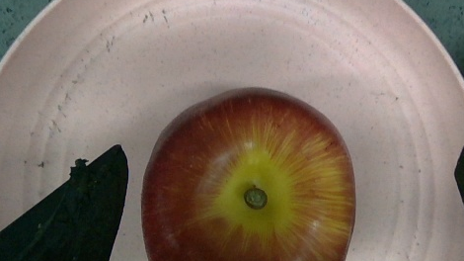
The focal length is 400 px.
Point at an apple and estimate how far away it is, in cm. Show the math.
Pixel: (248, 188)
Opposite edges: (142, 203), (354, 203)
Apparent size = 354 - 142 = 212 px
True size ~ 6.5 cm
Distance from the camera = focal length * true size / apparent size = 400 * 6.5 / 212 = 12.3 cm
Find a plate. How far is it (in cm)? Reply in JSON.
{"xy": [187, 20], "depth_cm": 20.1}
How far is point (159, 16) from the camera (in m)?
0.198
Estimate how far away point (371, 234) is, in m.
0.186
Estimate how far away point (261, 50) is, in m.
0.204
